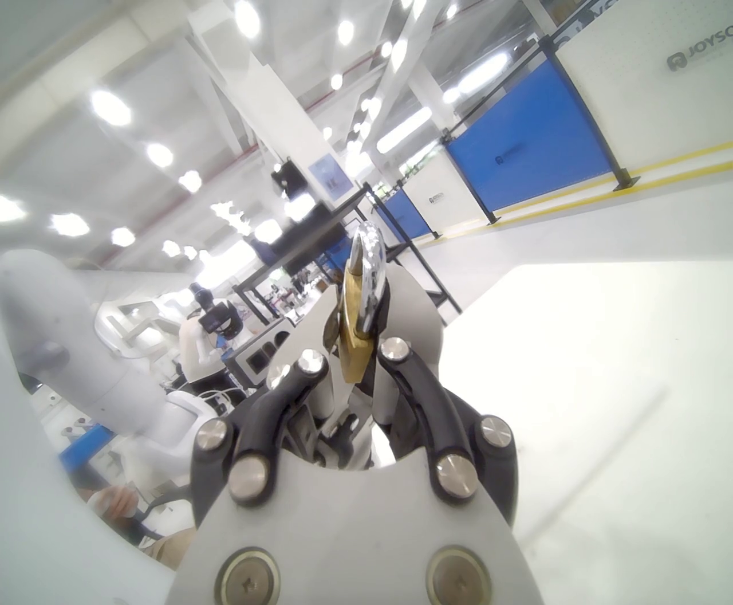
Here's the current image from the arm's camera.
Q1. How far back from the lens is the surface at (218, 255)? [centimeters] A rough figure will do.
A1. Close to 560 cm.

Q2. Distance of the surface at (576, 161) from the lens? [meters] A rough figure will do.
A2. Roughly 2.13 m from the viewpoint.

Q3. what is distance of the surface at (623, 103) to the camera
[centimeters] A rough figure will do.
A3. Close to 160 cm.

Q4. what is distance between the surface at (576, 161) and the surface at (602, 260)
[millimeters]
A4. Somewhere around 1131 mm.

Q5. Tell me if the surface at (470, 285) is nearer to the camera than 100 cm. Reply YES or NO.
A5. NO

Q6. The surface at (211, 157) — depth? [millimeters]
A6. Its depth is about 4528 mm.

